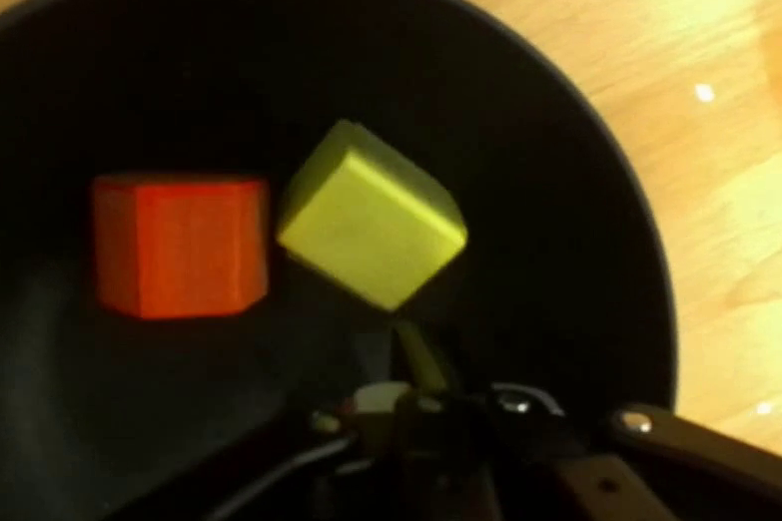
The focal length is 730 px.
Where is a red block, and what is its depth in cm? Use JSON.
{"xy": [180, 226], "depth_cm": 14.8}
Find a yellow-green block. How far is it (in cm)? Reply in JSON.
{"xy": [371, 231], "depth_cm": 15.8}
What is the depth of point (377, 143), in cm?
16.7
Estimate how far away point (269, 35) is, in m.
0.145
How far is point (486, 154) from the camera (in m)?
0.162
